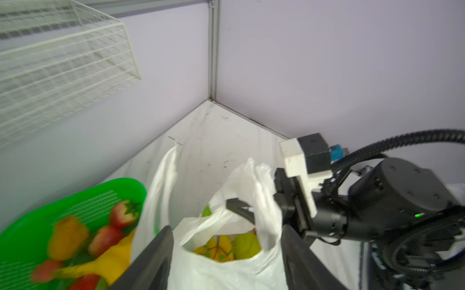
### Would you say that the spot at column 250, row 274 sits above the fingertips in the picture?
No.

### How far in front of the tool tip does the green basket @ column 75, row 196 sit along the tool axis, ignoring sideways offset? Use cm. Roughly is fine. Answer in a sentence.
Depth-wise, along the approach, the green basket @ column 75, row 196 lies in front of the fingers by 21 cm.

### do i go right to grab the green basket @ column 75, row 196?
no

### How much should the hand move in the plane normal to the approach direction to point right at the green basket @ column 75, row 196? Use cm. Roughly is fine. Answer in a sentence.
In the tool frame, pointing the fingers straight at the green basket @ column 75, row 196 calls for a shift of 33 cm to the left and 17 cm down.

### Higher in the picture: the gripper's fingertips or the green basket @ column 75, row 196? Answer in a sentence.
In the picture, the green basket @ column 75, row 196 appears higher than the gripper's fingertips.

